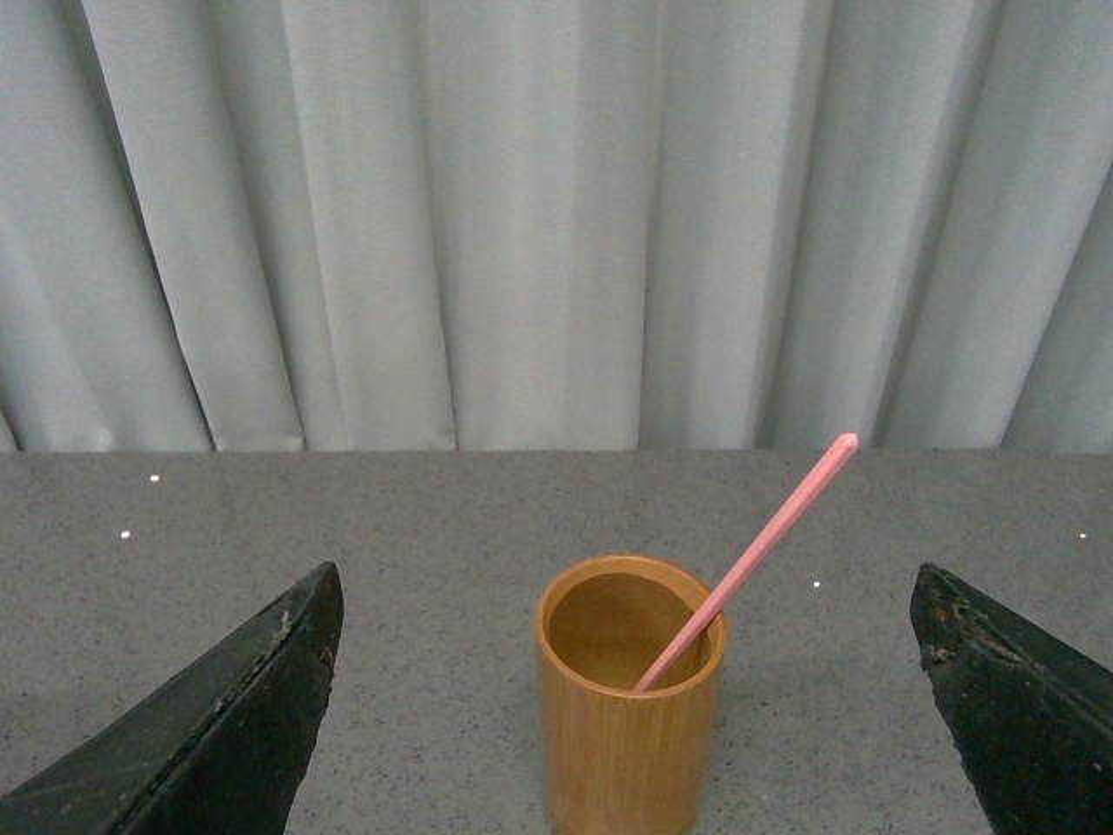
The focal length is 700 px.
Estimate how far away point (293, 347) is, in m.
0.609
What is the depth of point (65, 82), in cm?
48.9
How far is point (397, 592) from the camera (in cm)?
48.9
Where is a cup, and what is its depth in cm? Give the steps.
Location: (623, 748)
Edge pixels: (541, 694), (715, 694)
Size in the image = 715 - 541 = 174 px
True size ≈ 7.4 cm
Depth = focal length · true size / size in the image = 700 · 7.4 / 174 = 29.8 cm
